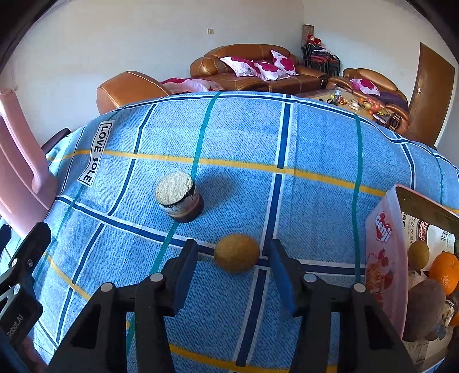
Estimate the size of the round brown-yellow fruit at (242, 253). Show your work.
Real span ≈ 2.9 cm
Opposite edges: (214, 253), (259, 253)
Apparent span = 259 − 214 = 45 px
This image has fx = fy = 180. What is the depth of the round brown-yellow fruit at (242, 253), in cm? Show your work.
Depth = focal length × real span / apparent span = 180 × 2.9 / 45 = 11.6 cm
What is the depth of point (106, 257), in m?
0.12
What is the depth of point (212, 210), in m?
0.15
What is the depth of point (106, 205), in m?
0.16
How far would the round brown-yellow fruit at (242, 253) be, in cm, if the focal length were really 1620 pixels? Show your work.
Depth = focal length × real span / apparent span = 1620 × 2.9 / 45 = 104.4 cm
